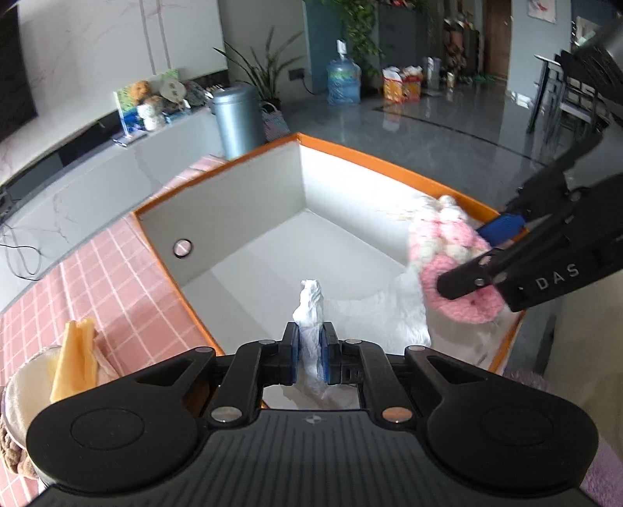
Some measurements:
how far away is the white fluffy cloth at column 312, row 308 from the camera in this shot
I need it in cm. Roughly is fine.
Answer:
13
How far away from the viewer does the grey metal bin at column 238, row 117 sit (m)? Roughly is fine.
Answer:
1.30
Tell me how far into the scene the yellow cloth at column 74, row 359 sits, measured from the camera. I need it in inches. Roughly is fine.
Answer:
7
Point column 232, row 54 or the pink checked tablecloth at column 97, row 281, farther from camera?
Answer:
point column 232, row 54
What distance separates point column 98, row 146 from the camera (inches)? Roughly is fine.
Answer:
45
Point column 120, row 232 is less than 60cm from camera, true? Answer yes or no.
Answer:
yes
